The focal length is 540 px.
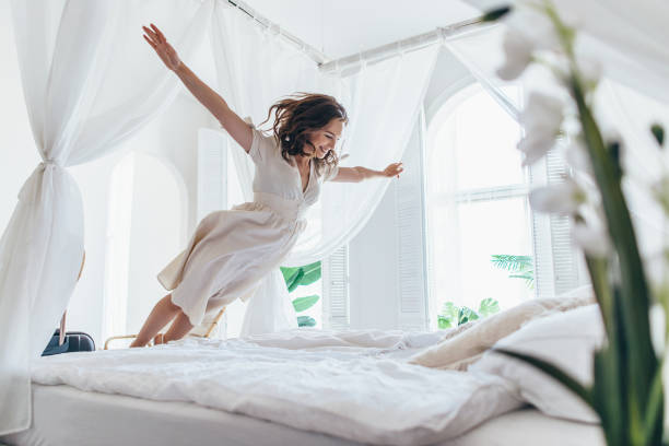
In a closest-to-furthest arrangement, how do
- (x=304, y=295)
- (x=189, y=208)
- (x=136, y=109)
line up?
(x=136, y=109), (x=189, y=208), (x=304, y=295)

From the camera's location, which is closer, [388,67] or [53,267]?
[53,267]

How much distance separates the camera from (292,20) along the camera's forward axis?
154 inches

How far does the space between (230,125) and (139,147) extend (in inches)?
111

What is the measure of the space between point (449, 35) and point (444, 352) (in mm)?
2471

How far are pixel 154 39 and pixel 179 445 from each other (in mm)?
1791

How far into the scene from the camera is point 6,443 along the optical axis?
1546mm

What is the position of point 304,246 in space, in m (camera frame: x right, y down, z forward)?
(-0.20, 0.16, 3.62)

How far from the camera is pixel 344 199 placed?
3.57 metres

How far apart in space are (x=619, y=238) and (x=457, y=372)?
81cm

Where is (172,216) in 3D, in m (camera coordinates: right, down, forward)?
(-1.83, -0.07, 6.08)

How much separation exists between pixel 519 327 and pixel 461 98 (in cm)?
360

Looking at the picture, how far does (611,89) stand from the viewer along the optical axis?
204cm

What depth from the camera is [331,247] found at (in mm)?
3570

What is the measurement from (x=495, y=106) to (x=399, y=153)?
2441 mm

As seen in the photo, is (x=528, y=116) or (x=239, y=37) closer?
(x=528, y=116)

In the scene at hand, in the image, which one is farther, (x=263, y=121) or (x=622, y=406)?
(x=263, y=121)

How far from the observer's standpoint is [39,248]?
184 cm

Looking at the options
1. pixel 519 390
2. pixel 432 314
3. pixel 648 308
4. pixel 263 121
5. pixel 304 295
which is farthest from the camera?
pixel 304 295

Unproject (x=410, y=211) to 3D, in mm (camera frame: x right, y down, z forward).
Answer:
(601, -91, 4270)

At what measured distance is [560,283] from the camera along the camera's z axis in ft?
10.7

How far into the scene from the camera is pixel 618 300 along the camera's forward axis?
453 millimetres

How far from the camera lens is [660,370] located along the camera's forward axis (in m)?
0.44
